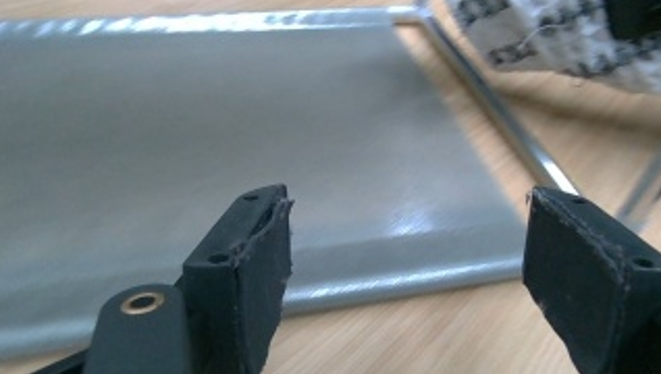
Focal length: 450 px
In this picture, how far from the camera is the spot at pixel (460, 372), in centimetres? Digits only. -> 15
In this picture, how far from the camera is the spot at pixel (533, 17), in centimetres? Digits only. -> 23
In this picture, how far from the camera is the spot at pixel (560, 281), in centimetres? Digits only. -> 8
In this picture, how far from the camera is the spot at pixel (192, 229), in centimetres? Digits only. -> 20
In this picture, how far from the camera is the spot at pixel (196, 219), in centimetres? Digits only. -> 20
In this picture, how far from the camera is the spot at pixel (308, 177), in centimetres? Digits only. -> 22
